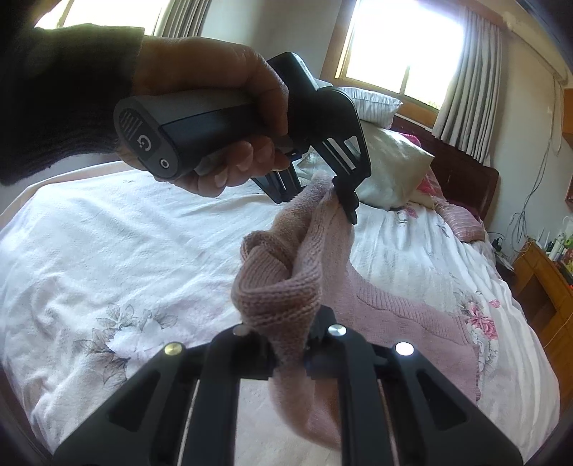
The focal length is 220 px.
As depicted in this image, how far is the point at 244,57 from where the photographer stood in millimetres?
88

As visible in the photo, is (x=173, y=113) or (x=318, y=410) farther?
(x=318, y=410)

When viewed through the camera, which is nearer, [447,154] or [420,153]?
[420,153]

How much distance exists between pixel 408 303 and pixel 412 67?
198.0cm

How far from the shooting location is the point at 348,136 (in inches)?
6.41

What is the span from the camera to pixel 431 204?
0.888 metres

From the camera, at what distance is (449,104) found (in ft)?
3.507

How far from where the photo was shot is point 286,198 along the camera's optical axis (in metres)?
0.236

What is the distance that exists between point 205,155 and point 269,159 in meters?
0.047

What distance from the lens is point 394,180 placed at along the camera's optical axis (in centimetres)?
74.2

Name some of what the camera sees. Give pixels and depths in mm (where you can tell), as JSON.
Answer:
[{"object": "pink sweater", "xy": [287, 283]}, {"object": "bed", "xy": [107, 251], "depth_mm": 273}]

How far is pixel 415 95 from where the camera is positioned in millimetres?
1341

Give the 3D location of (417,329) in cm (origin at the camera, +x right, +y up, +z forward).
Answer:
(20.7, -15.2, 28.3)

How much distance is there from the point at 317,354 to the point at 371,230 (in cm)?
54.6

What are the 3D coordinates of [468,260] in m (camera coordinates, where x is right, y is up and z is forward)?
(0.669, -0.096, 0.604)

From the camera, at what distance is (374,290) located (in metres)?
0.347

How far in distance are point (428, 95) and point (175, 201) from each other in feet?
6.526

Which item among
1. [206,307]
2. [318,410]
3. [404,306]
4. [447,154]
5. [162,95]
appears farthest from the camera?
[447,154]
